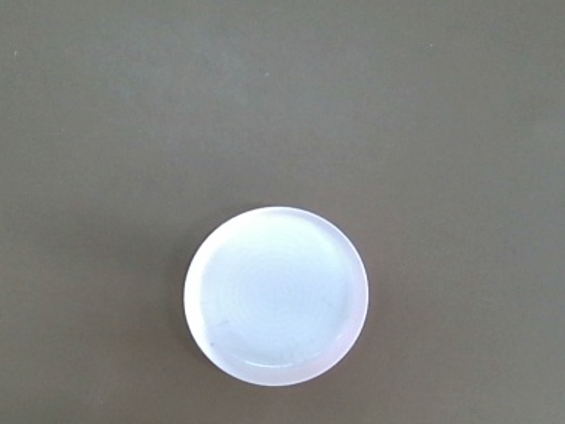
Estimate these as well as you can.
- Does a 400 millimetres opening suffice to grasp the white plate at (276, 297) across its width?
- Yep.
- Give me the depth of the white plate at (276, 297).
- The depth of the white plate at (276, 297) is 585 millimetres.
